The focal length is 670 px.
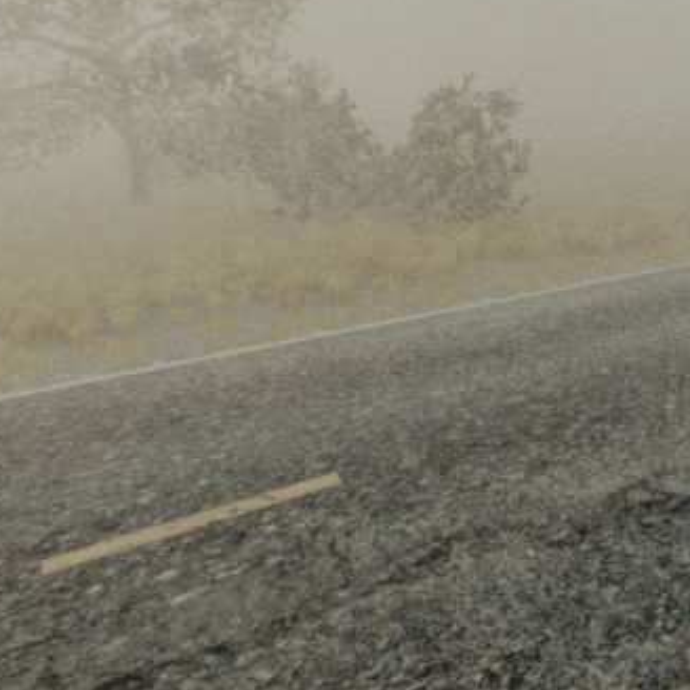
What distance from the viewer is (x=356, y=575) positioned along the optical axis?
5015 mm

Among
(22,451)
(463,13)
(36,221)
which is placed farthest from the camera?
(463,13)

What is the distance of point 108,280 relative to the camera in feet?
40.2

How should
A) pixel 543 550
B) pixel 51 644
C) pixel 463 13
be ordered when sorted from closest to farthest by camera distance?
pixel 51 644
pixel 543 550
pixel 463 13

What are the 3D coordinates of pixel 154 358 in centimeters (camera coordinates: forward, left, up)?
(967, 250, -10)

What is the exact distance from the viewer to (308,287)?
12391 millimetres

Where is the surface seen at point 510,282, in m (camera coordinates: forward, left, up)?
(11.48, -2.91, 1.11)

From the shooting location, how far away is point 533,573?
487 cm

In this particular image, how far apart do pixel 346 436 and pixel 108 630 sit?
8.58 feet

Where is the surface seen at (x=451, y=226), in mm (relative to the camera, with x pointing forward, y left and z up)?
(15309, -2503, 2805)

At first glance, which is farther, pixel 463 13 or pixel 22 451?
pixel 463 13

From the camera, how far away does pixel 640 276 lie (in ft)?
37.4

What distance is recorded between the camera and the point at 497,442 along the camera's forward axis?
21.1 ft

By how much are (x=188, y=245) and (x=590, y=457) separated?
11053 millimetres

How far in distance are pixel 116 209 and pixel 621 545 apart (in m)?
16.9

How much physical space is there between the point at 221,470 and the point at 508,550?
8.65 feet

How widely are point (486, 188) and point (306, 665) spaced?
41.0 feet

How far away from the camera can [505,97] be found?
52.5 feet

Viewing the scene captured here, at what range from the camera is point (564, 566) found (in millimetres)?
4897

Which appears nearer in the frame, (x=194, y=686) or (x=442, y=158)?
(x=194, y=686)

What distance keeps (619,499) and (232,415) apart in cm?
391

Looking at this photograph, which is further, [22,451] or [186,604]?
[22,451]

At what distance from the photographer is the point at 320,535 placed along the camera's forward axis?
544 centimetres
